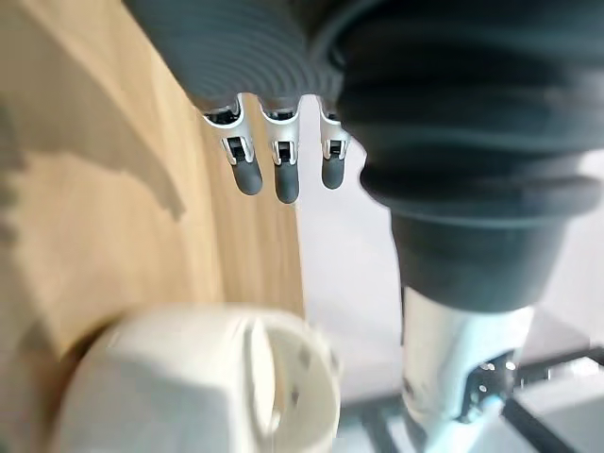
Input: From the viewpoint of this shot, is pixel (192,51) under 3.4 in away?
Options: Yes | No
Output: Yes
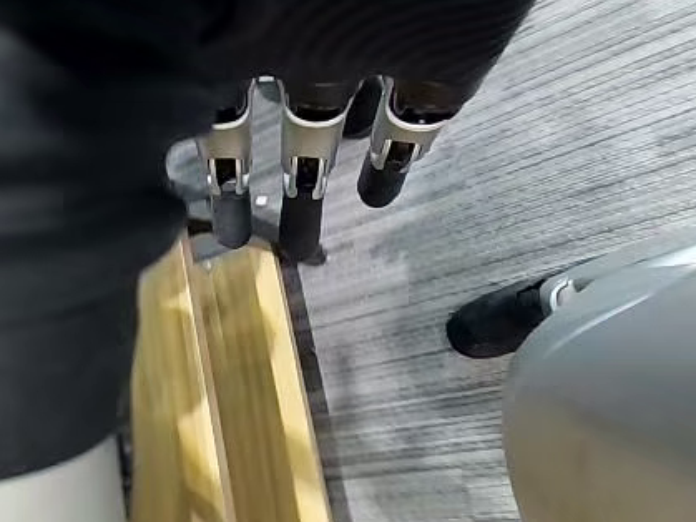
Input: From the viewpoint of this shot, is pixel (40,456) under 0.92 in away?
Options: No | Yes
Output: No
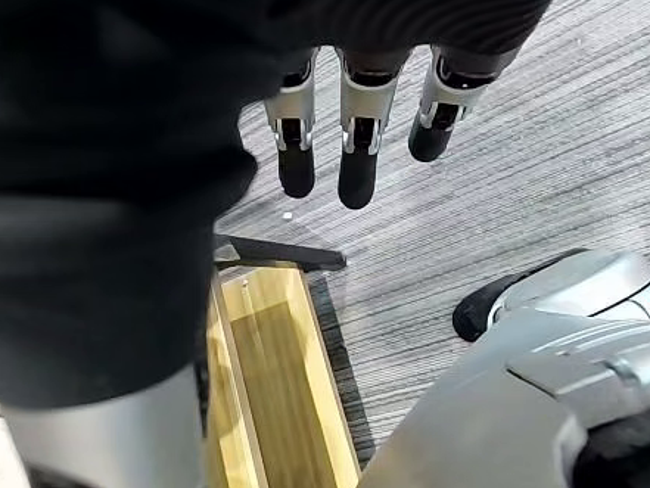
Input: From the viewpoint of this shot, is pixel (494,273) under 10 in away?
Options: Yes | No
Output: No
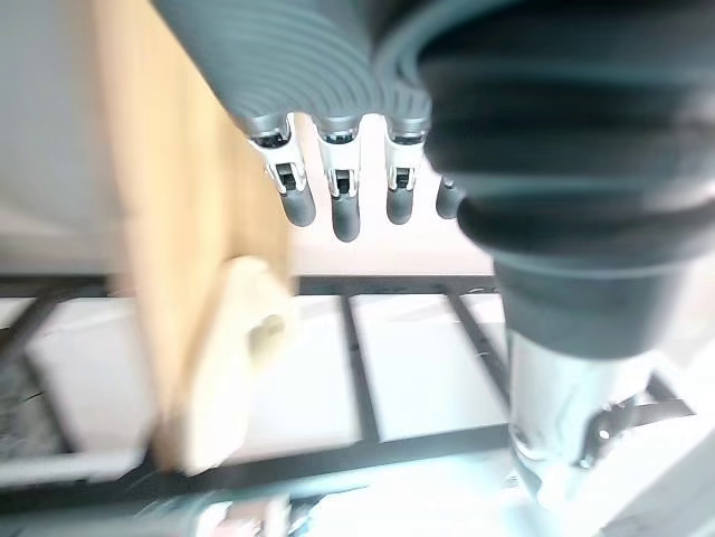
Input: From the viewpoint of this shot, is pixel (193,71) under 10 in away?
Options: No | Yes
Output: Yes
